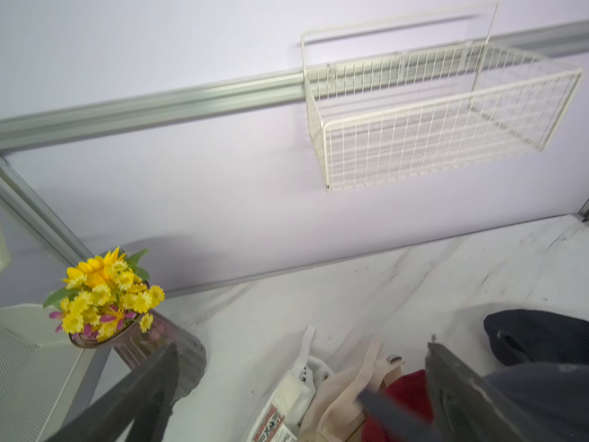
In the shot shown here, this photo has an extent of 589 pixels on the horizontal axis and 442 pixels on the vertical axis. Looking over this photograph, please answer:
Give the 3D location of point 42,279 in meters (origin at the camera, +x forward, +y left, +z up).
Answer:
(0.458, 0.445, -0.096)

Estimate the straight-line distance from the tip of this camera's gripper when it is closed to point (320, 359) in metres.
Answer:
0.406

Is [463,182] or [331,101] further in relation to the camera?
[463,182]

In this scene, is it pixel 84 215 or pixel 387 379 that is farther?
pixel 84 215

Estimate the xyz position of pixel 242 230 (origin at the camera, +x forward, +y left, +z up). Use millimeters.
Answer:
(539, 112, -19)

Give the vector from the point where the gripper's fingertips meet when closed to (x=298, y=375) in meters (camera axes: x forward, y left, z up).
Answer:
(0.268, -0.003, -0.161)

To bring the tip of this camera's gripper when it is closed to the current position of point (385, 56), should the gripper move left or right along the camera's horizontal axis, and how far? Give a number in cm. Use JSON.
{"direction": "right", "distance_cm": 12.6}

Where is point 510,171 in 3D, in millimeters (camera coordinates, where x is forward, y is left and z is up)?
(513, -467, 99)

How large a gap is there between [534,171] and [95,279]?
81.4cm

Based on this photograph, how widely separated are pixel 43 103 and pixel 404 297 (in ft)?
2.204

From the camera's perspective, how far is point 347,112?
1.280ft

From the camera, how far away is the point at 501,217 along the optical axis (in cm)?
59.9

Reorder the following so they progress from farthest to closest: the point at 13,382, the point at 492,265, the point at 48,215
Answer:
the point at 492,265
the point at 48,215
the point at 13,382

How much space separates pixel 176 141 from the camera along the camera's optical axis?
40.6 centimetres

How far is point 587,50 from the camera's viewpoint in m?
0.371

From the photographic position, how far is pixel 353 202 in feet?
1.719

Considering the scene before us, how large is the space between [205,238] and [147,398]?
1.610 feet

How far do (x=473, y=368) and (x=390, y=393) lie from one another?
0.191m

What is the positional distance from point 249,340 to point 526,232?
2.240 feet

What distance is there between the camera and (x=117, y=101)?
361 mm

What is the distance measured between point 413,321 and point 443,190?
0.878 ft

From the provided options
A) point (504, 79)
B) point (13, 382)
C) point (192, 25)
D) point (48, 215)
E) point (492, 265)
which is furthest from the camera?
point (492, 265)

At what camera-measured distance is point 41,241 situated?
1.513ft

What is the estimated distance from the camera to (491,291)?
49.3 cm

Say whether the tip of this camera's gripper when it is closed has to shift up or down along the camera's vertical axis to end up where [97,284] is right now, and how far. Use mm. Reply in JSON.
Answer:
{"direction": "down", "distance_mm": 23}

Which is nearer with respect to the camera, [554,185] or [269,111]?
[269,111]

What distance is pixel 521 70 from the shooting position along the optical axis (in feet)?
1.246
